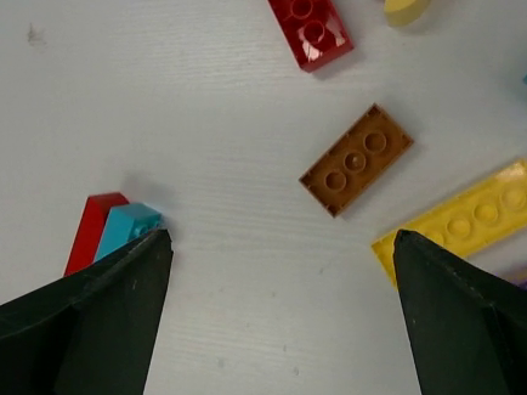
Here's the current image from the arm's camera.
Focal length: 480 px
**Question:** A gripper heading camera-right to come level with the brown lego at (372, 145) halts here. Which error is this, stopped short or overshot?
A: overshot
B: stopped short
**Answer:** B

**Question:** In a 180-degree rotated copy of this photo, is the gripper to the right of the brown lego at (372, 145)?
A: no
B: yes
**Answer:** B

